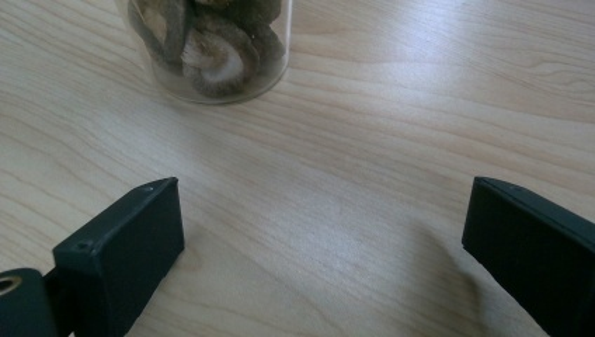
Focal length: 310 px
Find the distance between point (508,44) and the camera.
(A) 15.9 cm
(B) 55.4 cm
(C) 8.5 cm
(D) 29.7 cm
A

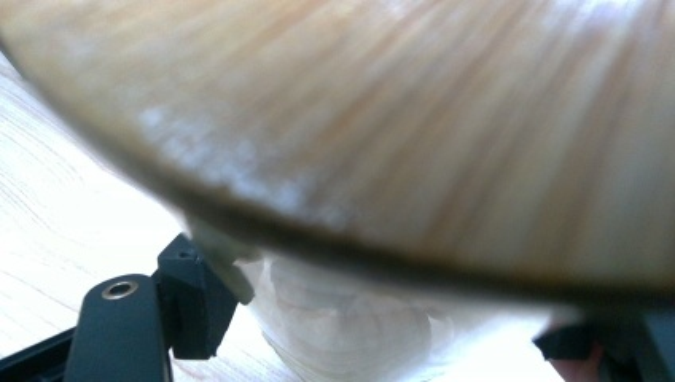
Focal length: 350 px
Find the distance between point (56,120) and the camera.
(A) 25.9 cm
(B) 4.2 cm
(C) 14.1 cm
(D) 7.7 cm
A

